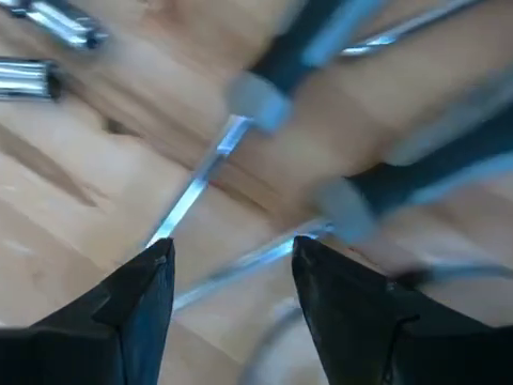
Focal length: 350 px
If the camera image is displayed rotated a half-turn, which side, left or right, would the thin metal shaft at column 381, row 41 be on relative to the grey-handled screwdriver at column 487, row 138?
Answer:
right
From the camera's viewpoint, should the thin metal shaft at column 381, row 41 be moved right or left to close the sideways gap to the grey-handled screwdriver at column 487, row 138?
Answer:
right
